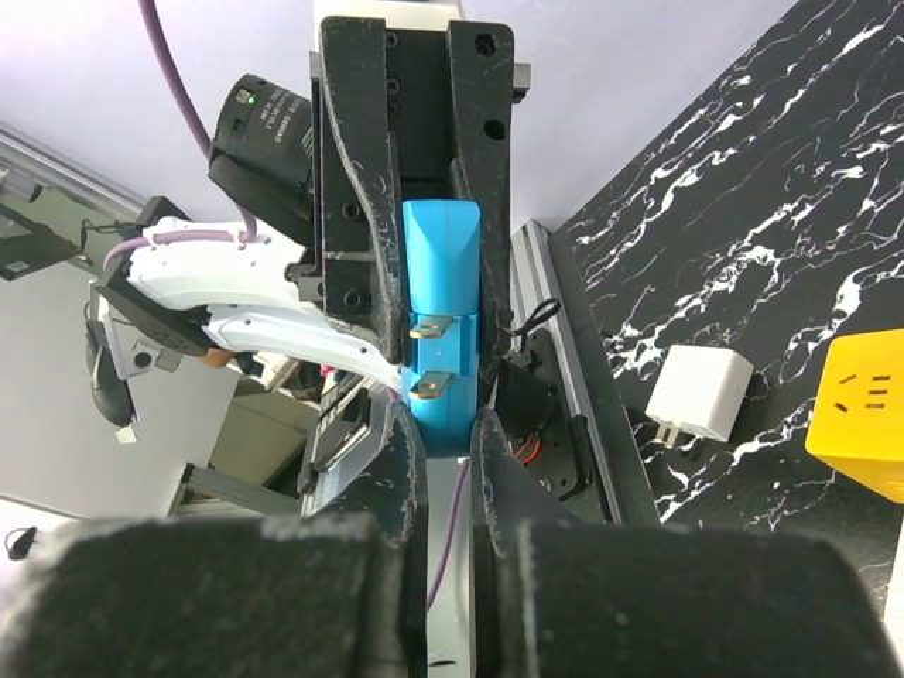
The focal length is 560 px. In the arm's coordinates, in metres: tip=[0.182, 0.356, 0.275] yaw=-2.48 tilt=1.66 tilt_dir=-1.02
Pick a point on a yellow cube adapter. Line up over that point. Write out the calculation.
Yellow cube adapter: pixel (855, 434)
Spot straight below the gripper: (874, 650)
Gap right in the image ~ 0.058 m (as if seen from straight overhead; perspective puts the point's pixel left of the landing spot)
Gap up in the image ~ 0.046 m
Image right, in the arm's axes = (cos(yaw), sin(yaw)) = (cos(-2.48), sin(-2.48)) = (-0.789, -0.614)
Image up, in the arm's axes = (-sin(yaw), cos(yaw)) = (0.614, -0.789)
Move = gap right * image right + gap up * image up = 0.058 * (-0.789, -0.614) + 0.046 * (0.614, -0.789) = (-0.018, -0.072) m
New position = tip + move = (0.182, 0.356) + (-0.018, -0.072) = (0.164, 0.284) m
Distance to move = sqrt((-0.018)**2 + (-0.072)**2) = 0.074 m
Lined up before the move (within 0.02 m)? 0.074 >= 0.02, so no
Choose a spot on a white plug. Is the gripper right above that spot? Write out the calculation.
White plug: pixel (701, 384)
Spot straight below the gripper: (874, 650)
Gap right in the image ~ -0.010 m
Gap up in the image ~ 0.160 m
Image right, in the arm's axes = (cos(yaw), sin(yaw)) = (cos(-2.48), sin(-2.48)) = (-0.789, -0.614)
Image up, in the arm's axes = (-sin(yaw), cos(yaw)) = (0.614, -0.789)
Move = gap right * image right + gap up * image up = -0.010 * (-0.789, -0.614) + 0.160 * (0.614, -0.789) = (0.106, -0.120) m
New position = tip + move = (0.182, 0.356) + (0.106, -0.120) = (0.288, 0.236) m
Distance to move = sqrt(0.106**2 + (-0.120)**2) = 0.160 m
Lined up (within 0.02 m)? 0.160 >= 0.02, so no
